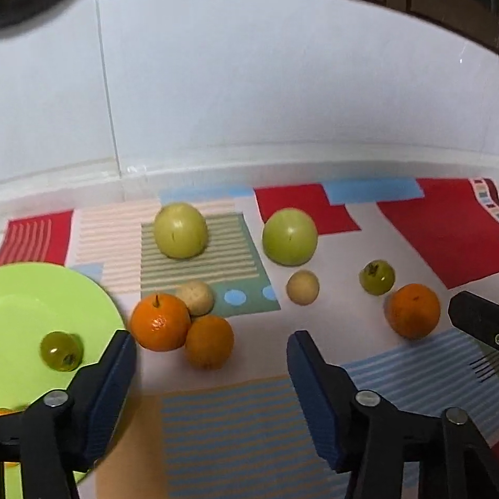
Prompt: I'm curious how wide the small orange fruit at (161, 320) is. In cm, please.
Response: 3.8

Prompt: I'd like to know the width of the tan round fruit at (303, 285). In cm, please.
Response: 2.6

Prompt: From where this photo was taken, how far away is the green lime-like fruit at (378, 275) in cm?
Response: 23.5

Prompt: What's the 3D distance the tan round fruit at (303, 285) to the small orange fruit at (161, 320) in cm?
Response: 10.8

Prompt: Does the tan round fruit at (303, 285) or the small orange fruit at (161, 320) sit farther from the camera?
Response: tan round fruit

